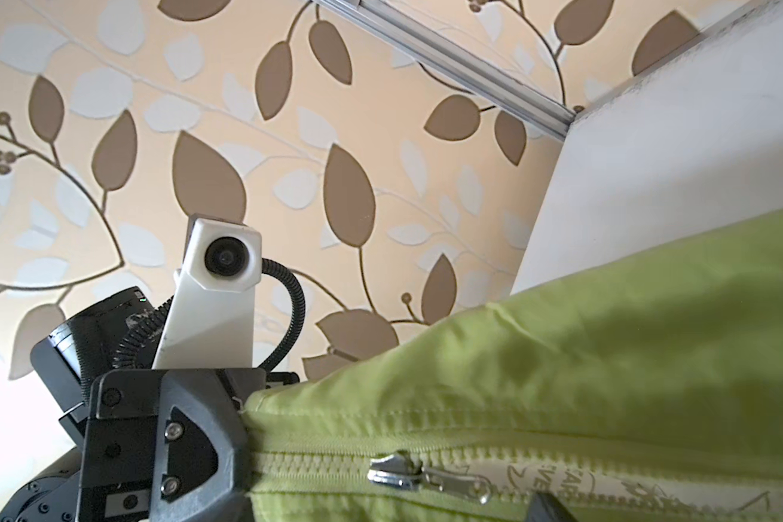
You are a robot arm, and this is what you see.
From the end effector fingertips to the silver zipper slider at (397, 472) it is 2.6 cm.
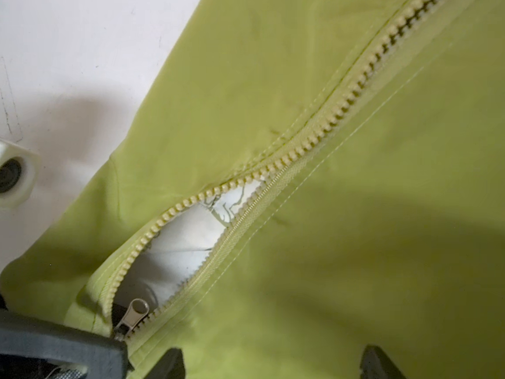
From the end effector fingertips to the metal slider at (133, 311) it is 11.3 cm.
